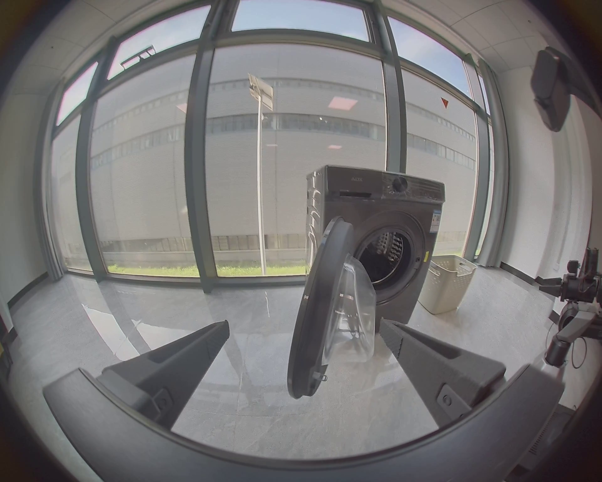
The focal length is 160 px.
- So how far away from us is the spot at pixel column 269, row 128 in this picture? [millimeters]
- The spot at pixel column 269, row 128 sits about 976mm away.
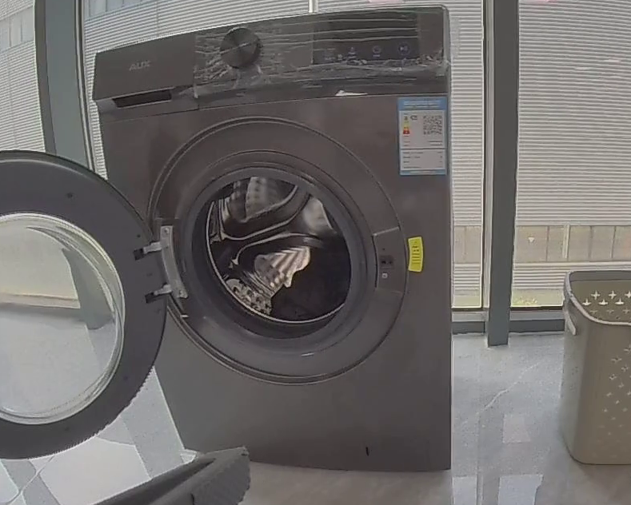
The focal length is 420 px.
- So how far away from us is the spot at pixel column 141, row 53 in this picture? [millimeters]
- The spot at pixel column 141, row 53 sits about 629mm away.
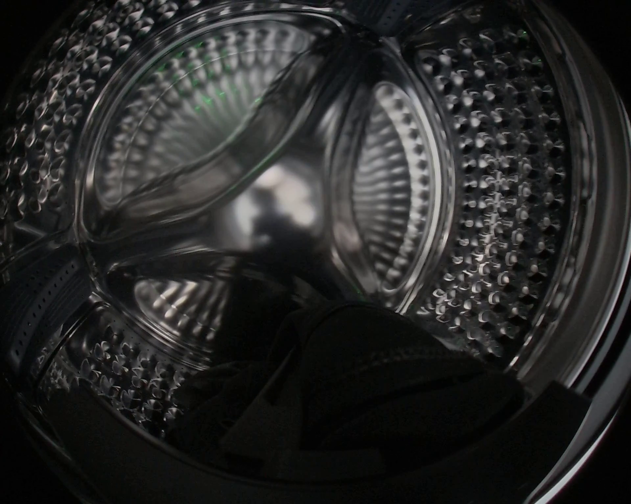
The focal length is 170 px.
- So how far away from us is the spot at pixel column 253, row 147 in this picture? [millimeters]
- The spot at pixel column 253, row 147 sits about 111mm away.
